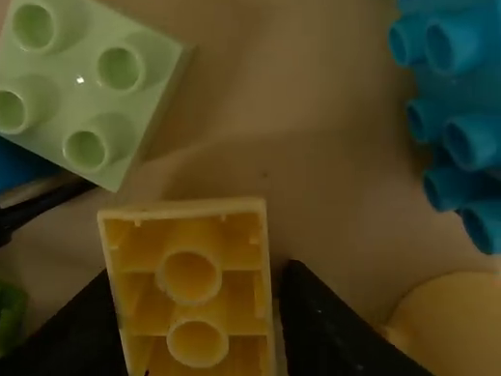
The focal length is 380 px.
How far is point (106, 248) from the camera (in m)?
0.075
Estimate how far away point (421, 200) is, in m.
0.090
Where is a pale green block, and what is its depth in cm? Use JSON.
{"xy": [82, 76], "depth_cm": 6.8}
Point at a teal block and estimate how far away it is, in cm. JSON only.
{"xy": [459, 72], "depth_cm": 5.6}
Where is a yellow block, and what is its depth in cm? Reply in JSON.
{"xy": [193, 284], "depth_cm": 7.8}
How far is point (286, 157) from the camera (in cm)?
9.0
